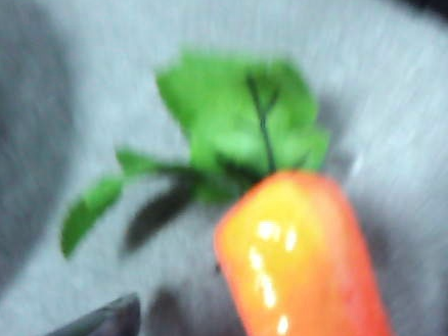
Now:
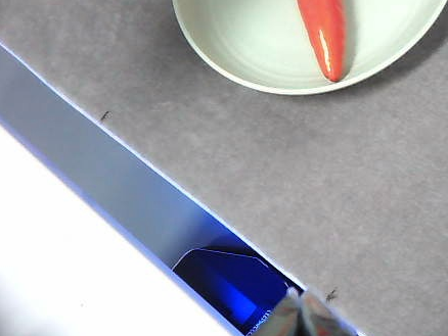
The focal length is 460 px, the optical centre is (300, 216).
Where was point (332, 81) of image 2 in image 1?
out of view
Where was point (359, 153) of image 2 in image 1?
out of view
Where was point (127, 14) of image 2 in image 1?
out of view
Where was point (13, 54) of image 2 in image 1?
out of view
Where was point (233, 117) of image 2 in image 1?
out of view
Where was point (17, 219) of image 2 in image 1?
out of view
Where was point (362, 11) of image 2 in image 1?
out of view
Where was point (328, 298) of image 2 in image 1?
out of view
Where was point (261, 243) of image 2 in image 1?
out of view
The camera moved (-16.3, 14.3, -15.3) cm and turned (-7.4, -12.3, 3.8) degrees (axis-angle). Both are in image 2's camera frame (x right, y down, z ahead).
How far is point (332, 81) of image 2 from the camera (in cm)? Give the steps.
Match in image 1: out of view, so can't triangulate
Depth by eye ~ 30.7 cm
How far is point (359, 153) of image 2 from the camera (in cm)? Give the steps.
Match in image 1: out of view, so can't triangulate
Depth by eye ~ 30.8 cm
